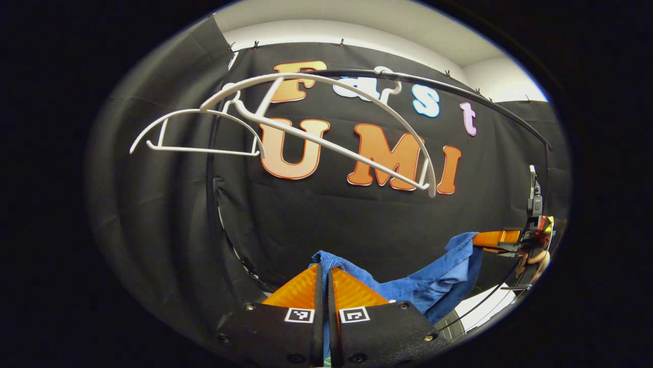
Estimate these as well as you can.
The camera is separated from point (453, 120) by 59.2 cm.
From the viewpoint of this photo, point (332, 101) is 66.6 cm away.
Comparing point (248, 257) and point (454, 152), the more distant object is point (248, 257).
